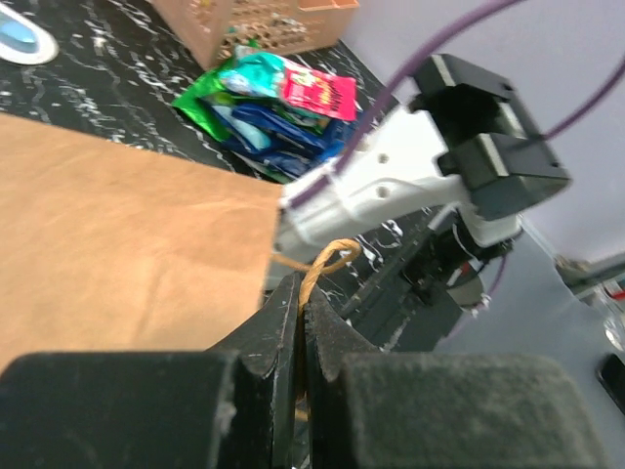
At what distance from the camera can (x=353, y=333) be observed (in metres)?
0.09

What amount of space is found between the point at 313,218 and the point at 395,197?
0.06 m

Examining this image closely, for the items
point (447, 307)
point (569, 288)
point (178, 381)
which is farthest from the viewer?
point (569, 288)

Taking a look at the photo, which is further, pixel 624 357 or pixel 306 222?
pixel 624 357

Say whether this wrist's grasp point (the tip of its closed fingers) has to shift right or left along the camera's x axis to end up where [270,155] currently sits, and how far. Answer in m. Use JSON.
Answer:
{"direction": "left", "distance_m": 0.045}

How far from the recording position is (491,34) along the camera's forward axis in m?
0.66

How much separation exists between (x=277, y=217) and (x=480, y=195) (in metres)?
0.13

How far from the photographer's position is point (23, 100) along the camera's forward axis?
1.407ft

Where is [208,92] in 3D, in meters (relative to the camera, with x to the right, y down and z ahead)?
(-0.137, -0.204, 0.538)

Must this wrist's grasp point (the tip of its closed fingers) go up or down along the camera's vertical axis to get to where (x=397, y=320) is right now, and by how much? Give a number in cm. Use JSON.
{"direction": "down", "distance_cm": 9.6}

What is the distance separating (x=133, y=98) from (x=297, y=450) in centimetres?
51.1

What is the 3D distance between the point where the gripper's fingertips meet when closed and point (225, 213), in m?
0.12

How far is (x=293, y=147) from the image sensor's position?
1.677ft

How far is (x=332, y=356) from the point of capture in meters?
0.07

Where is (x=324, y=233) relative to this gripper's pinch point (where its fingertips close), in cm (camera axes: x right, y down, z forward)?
(1.5, -2.2, 11.7)

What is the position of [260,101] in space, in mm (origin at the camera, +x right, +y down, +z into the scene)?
(-61, -183, 514)

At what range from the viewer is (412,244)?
0.60 meters

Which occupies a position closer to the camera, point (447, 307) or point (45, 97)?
point (45, 97)

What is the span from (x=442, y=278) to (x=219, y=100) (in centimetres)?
42.1

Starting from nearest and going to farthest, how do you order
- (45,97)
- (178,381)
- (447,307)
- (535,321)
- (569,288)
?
(178,381) < (45,97) < (447,307) < (535,321) < (569,288)

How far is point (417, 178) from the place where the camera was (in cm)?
22.8

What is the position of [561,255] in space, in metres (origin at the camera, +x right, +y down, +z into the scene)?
(0.527, 0.038, 0.780)

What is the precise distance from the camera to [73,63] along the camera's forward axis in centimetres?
47.8

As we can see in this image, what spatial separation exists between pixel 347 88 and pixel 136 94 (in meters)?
0.29

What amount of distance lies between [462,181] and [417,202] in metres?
0.04

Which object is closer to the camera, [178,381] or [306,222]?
[178,381]

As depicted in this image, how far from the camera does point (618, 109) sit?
0.61 meters
